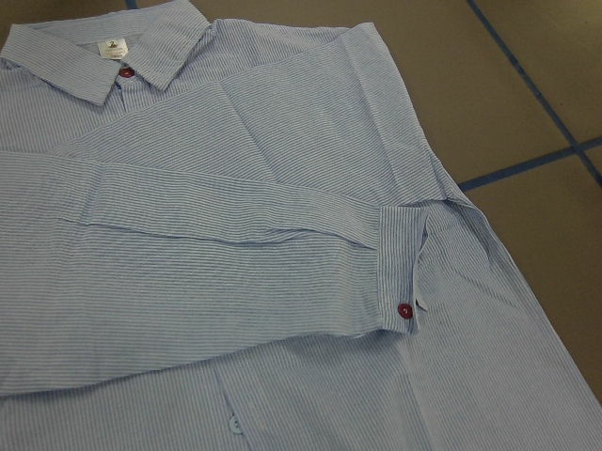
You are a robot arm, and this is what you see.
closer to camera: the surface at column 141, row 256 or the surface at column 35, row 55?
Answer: surface at column 141, row 256
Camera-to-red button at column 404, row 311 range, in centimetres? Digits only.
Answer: 34.4
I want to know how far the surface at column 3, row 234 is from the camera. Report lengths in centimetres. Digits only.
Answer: 33.0
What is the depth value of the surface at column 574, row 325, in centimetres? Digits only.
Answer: 38.5
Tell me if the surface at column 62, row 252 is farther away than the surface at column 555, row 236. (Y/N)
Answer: N
